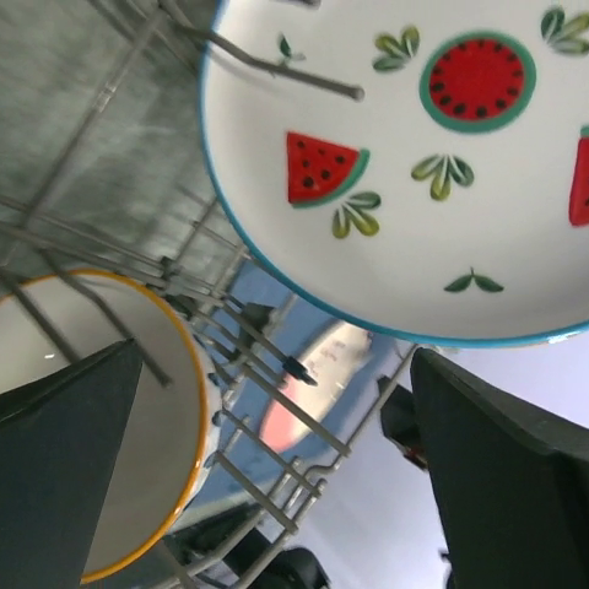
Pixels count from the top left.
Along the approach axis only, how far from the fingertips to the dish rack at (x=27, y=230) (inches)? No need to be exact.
3 inches
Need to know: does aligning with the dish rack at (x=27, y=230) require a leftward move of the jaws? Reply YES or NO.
YES
